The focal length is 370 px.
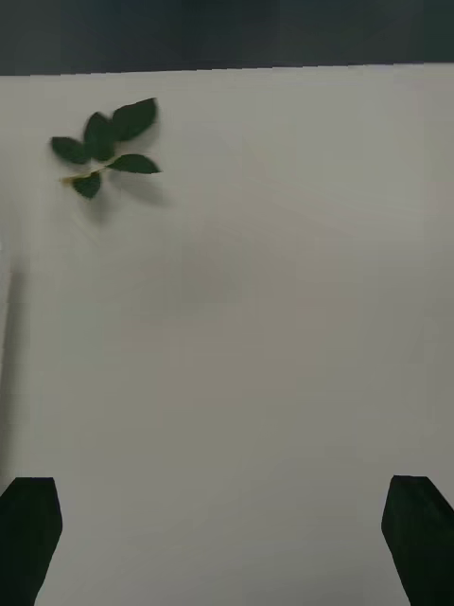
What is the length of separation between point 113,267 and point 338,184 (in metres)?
0.269

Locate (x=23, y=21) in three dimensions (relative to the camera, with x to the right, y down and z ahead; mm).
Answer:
(-647, -906, 1179)

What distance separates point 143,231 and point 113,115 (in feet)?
0.430

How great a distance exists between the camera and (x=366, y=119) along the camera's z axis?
46.4 cm

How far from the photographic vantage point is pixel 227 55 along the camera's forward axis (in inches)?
51.60

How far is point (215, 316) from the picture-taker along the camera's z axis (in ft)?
1.147

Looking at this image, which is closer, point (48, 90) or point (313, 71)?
point (48, 90)

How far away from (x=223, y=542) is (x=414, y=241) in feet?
1.206

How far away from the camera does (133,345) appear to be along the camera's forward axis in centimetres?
32.6

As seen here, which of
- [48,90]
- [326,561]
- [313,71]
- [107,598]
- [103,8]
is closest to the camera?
[107,598]

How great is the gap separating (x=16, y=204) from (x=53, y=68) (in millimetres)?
1239

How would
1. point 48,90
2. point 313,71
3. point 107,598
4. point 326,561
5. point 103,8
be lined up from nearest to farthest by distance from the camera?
point 107,598 → point 326,561 → point 48,90 → point 313,71 → point 103,8

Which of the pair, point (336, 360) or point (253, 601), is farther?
point (336, 360)

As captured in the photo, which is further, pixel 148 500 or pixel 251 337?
pixel 251 337

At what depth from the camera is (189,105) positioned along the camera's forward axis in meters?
0.411

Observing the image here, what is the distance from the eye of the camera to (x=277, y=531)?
0.310 meters

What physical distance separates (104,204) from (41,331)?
0.133m

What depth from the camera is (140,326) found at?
0.332 m

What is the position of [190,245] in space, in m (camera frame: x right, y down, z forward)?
(-0.033, -0.056, 0.364)

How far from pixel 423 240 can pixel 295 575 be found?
368 mm

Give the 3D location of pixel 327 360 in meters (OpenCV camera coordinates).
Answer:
(0.100, 0.056, 0.362)

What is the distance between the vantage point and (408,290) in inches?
15.96

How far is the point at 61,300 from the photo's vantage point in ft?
1.060
